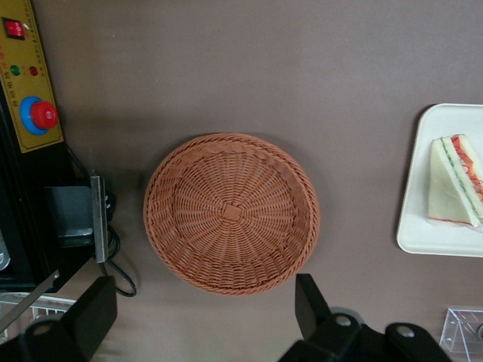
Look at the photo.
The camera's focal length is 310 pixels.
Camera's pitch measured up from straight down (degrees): 19°
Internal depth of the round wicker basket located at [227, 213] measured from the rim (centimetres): 4.3 centimetres
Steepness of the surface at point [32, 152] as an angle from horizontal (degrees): 90°
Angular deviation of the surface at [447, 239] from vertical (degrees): 89°
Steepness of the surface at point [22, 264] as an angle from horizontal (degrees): 8°
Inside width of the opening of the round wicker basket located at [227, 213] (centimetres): 27.3 centimetres
